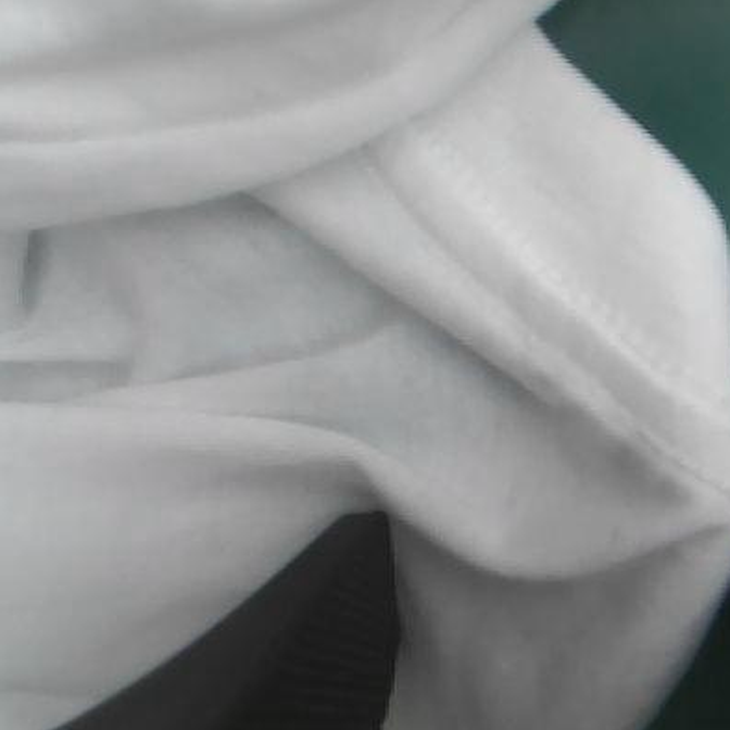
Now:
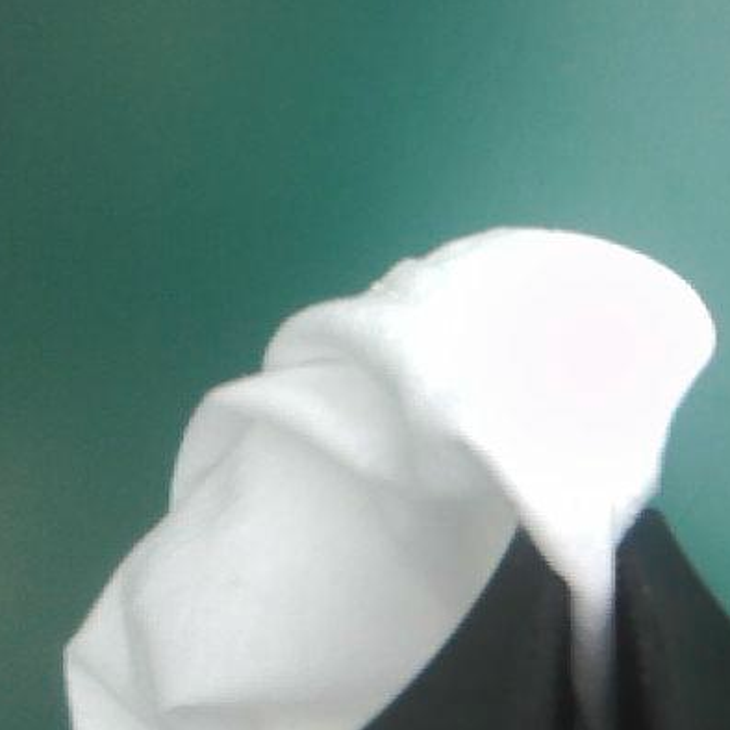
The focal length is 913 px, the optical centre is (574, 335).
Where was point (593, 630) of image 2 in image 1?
moved
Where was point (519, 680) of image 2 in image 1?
on the gripper
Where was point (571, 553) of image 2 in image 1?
moved
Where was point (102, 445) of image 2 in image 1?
out of view
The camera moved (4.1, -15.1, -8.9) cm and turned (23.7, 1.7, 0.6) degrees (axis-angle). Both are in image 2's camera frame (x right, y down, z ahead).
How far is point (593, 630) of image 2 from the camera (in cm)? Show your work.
Same point in image 1: it moved, so can't triangulate
Depth by eye ≈ 10.3 cm
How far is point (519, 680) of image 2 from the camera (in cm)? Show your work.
Same point in image 1: it moves with the camera, so can't triangulate
Depth by eye ≈ 8.0 cm
